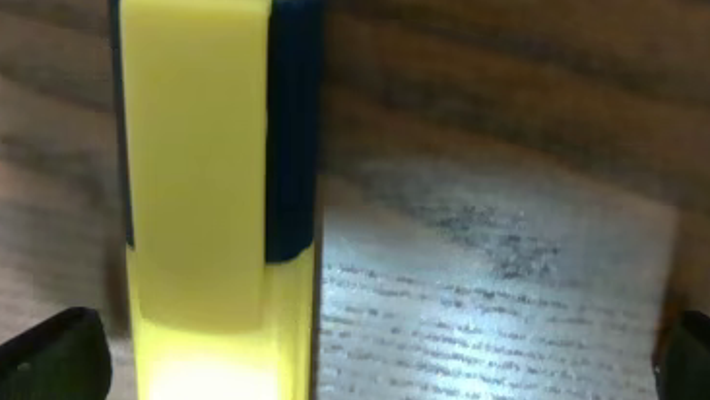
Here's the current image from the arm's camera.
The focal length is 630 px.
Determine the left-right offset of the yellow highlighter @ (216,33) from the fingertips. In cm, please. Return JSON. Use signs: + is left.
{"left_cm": 1.6}
